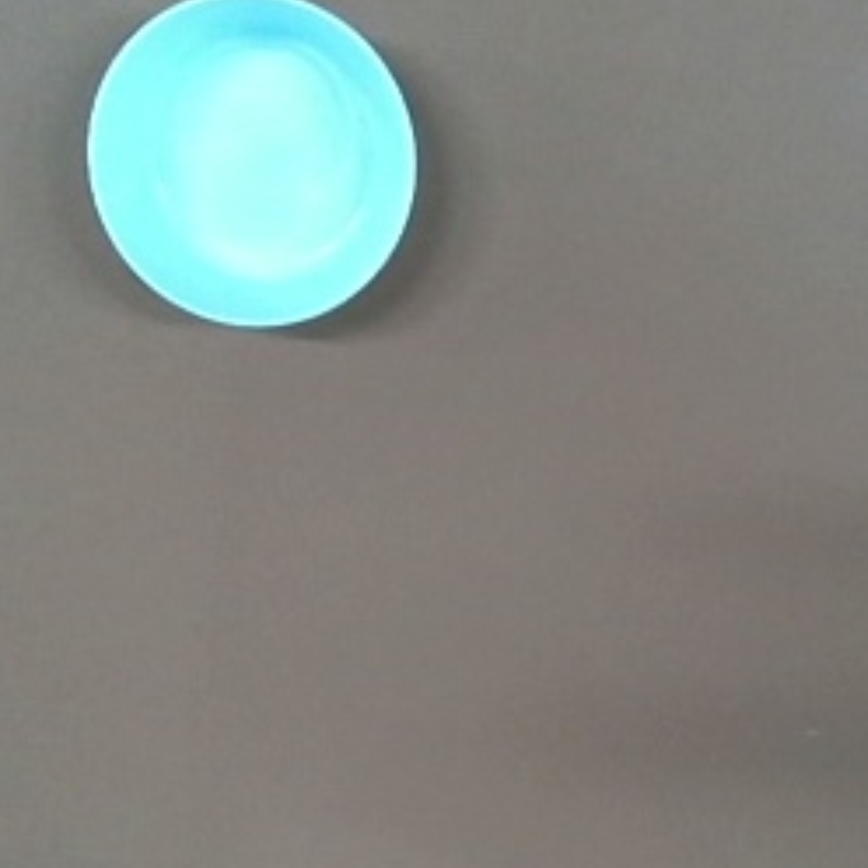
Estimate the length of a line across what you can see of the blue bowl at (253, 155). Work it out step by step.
Physical size ≈ 12.1 cm
Edge pixels: (89, 159), (414, 159)
Size in pixels = 414 - 89 = 325 px
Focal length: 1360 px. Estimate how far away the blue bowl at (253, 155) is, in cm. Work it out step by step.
Distance from the camera = focal length × physical size / size in pixels = 1360 × 12.1 / 325 = 50.6 cm
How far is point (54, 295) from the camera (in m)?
0.545
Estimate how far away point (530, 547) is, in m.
0.576
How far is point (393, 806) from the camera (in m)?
0.609
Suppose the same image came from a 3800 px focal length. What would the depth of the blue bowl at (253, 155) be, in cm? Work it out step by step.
Distance from the camera = focal length × physical size / size in pixels = 3800 × 12.1 / 325 = 141.5 cm
